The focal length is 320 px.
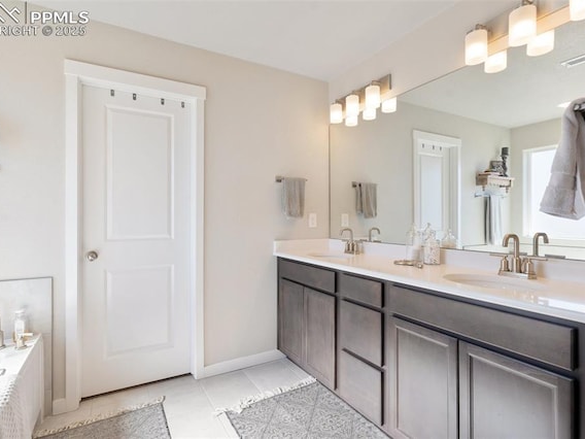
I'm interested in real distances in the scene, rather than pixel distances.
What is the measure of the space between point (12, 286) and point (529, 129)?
2.91m

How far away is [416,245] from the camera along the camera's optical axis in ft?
6.60

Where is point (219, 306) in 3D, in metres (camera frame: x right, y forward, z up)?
(-0.56, 2.42, -0.67)

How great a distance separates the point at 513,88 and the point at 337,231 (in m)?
1.61

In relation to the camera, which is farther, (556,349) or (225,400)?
(225,400)

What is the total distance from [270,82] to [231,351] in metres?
2.18

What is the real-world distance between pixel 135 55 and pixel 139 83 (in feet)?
0.65

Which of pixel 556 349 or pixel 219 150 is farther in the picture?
pixel 219 150

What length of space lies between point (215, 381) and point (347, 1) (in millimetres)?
2633

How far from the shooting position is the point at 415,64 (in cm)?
212

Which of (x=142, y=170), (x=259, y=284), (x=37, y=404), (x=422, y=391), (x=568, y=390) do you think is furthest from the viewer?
(x=259, y=284)

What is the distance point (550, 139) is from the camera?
1.53 m

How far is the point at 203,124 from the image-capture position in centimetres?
233

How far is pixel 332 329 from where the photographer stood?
2003 mm

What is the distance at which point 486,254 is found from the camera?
1764mm

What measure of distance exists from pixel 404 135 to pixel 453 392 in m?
1.68

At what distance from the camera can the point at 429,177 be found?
7.11ft

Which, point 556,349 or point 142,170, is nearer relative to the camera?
point 556,349

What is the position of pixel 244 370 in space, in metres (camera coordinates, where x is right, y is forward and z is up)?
(-0.38, 2.46, -1.17)

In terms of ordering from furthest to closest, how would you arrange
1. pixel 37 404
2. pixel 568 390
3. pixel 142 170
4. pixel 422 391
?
1. pixel 142 170
2. pixel 37 404
3. pixel 422 391
4. pixel 568 390

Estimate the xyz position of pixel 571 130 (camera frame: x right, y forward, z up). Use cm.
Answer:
(115, 132, 37)

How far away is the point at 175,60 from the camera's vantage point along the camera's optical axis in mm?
2245

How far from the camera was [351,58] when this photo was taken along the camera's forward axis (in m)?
2.49
